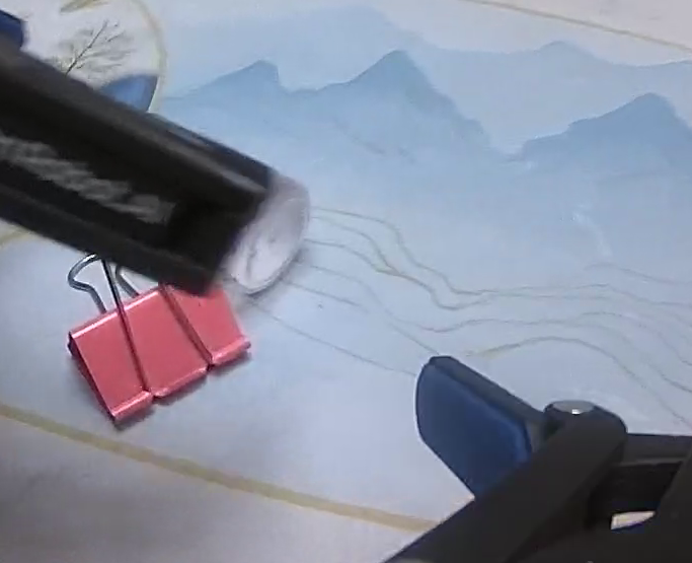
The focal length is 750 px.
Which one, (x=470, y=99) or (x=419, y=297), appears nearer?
(x=419, y=297)

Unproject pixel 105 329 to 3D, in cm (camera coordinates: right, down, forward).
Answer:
(-7.2, 1.5, 22.1)

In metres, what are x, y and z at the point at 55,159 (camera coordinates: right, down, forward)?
(-0.047, -0.020, 0.116)

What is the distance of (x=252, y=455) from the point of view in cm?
22.9

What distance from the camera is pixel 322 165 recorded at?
1.013 feet

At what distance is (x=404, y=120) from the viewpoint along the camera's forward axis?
33.0 centimetres

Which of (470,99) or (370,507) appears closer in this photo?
(370,507)

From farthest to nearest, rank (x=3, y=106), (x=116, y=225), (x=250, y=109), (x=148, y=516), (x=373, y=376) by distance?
(x=250, y=109) > (x=373, y=376) > (x=148, y=516) > (x=116, y=225) > (x=3, y=106)

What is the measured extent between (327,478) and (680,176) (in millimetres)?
216

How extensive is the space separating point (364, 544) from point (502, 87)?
0.744 feet

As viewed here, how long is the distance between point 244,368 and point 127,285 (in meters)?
0.054

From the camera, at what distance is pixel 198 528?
0.213m

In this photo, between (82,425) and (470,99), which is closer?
(82,425)

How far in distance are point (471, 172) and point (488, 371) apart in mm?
95

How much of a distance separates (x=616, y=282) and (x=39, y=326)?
216 mm

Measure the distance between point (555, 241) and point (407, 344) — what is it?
80 mm

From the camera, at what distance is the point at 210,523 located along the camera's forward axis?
0.214 m

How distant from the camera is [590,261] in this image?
0.290m

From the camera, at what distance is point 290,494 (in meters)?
0.222

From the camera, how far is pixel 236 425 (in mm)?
235

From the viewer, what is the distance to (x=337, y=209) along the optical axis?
0.294 meters

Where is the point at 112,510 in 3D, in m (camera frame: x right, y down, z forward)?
(-0.067, 0.070, 0.212)

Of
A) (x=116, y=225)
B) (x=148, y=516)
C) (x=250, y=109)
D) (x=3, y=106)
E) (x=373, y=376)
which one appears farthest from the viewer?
(x=250, y=109)
